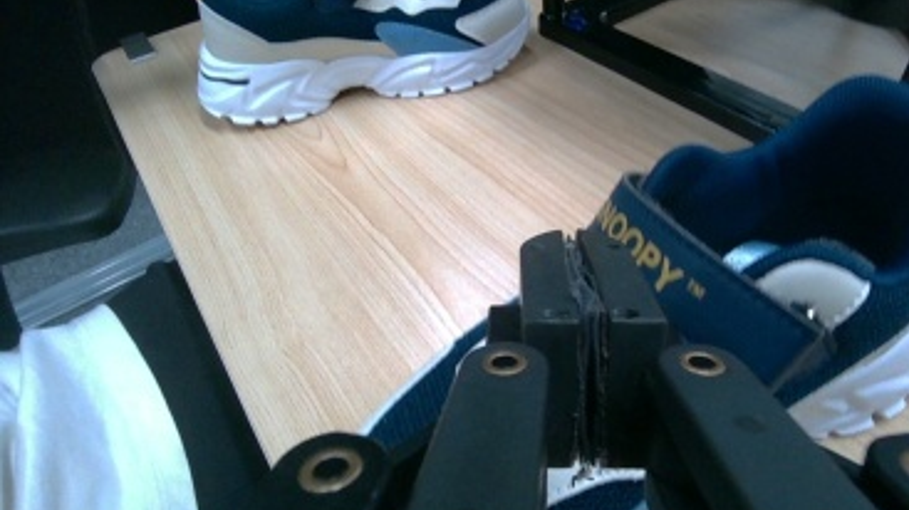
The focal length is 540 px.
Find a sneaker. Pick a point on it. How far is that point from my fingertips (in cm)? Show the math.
Where the fingertips would meet: at (566, 275), depth ≈ 11.2 cm
Sneaker: at (325, 23), depth ≈ 32.0 cm
Forward = object depth - fingertip depth = 32.0 - 11.2 = 20.8 cm
Right of the fingertips ≈ -12.7 cm
Down from the fingertips ≈ -13.8 cm
Straight-line distance = sqrt(forward^2 + right^2 + down^2) = sqrt(20.8^2 + (-12.7)^2 + (-13.8)^2) = 28.0 cm
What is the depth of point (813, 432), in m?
0.18
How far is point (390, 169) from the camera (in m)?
0.31
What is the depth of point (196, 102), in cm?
38.2
